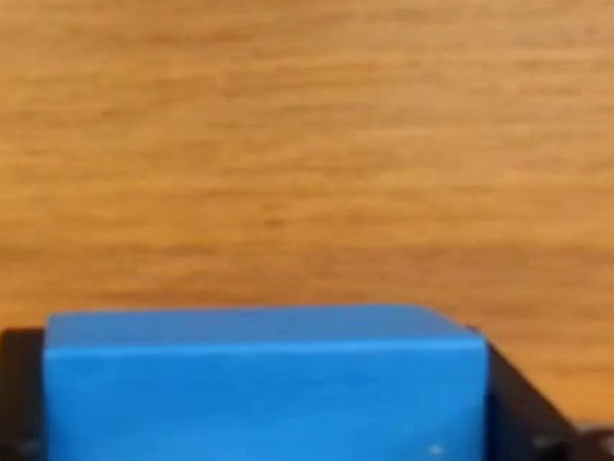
sensor-to-spot at pixel x=577, y=259 distance (cm):
19
the spot at pixel x=36, y=33 to the spot at pixel x=414, y=189 straight line (cm):
7
range to the spot at pixel x=464, y=443 (cm):
15
